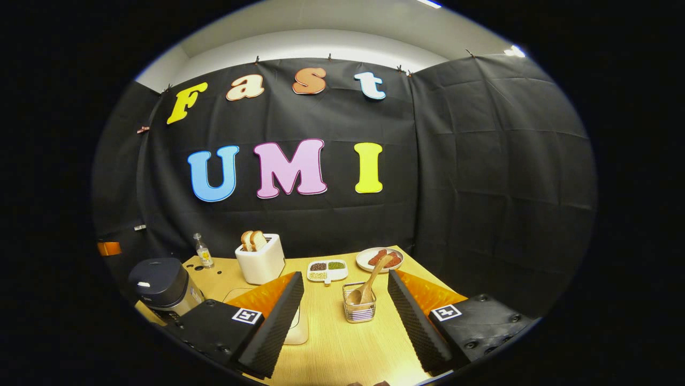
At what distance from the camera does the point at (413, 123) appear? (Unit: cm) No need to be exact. It's 110 cm away.
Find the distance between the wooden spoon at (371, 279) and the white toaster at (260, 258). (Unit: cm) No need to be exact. Somewhere around 36 cm.
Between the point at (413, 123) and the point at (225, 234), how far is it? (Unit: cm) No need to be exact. Estimated: 147 cm.
